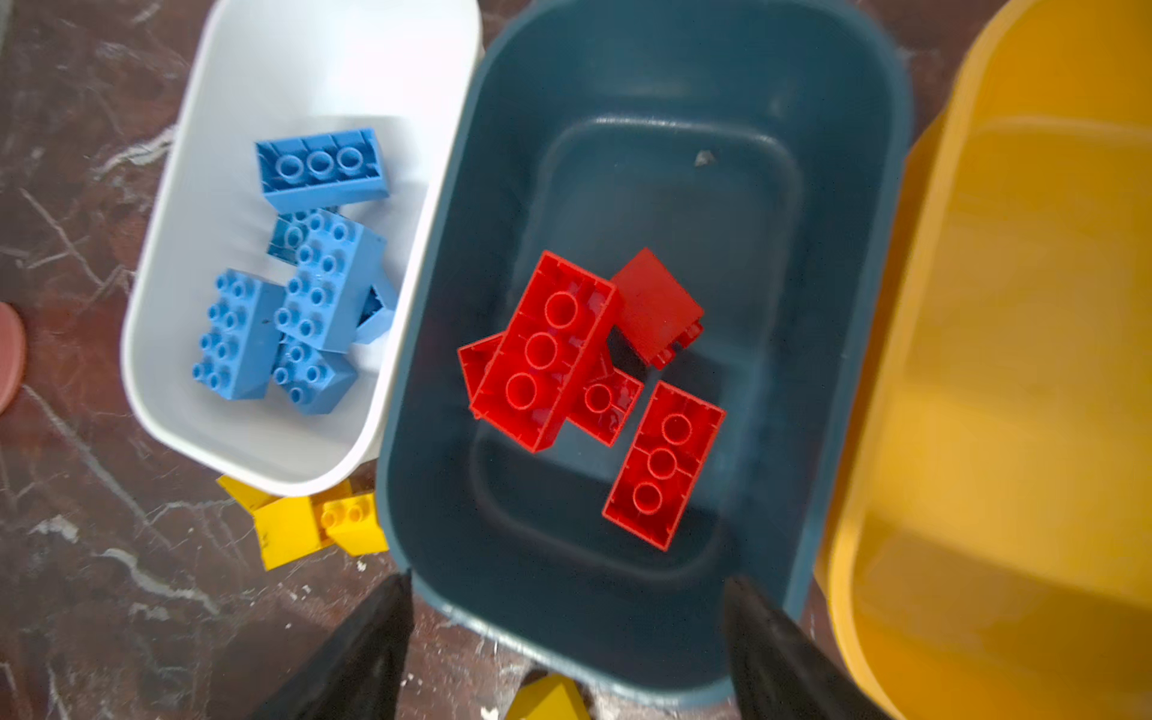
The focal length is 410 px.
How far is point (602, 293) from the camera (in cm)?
15.2
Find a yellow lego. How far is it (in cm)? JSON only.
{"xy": [350, 523], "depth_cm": 21.3}
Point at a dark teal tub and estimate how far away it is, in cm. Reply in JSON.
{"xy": [698, 131], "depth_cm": 20.6}
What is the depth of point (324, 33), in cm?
24.0
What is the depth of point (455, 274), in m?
0.185
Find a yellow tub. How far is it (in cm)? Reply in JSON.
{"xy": [986, 568], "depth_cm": 16.9}
